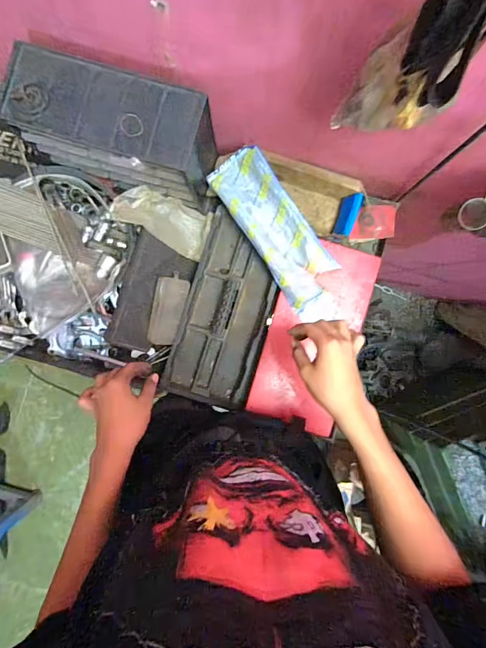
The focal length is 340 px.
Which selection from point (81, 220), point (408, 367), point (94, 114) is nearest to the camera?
point (94, 114)

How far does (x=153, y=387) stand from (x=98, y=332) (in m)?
0.230

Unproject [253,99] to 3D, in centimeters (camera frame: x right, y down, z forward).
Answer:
(1.7, -35.2, 52.9)

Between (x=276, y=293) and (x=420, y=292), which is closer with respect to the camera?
(x=276, y=293)

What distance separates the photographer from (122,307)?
24.25 inches

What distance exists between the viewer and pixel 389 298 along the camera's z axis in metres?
1.417

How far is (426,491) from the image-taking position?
103.0cm

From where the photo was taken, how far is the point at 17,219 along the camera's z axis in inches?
24.54

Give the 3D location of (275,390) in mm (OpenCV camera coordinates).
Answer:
(65, 131, 672)

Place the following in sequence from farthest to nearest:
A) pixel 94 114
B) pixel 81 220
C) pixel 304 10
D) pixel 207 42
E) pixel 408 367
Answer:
pixel 408 367 → pixel 81 220 → pixel 94 114 → pixel 207 42 → pixel 304 10

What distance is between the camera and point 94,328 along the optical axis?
0.679 metres

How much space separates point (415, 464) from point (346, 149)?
0.959 metres

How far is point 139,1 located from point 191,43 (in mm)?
73

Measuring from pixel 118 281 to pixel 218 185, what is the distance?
10.17 inches

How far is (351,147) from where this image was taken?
565mm

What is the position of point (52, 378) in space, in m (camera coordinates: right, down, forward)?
(-0.816, 0.233, 1.462)

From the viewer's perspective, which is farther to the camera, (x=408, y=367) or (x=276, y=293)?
(x=408, y=367)

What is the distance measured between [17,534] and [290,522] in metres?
1.637

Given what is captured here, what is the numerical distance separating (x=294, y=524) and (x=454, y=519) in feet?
2.921

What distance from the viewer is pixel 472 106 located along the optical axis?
16.75 inches

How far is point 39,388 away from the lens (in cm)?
144.4

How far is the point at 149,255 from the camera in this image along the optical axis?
0.628 metres

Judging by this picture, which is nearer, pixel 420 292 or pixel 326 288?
pixel 326 288
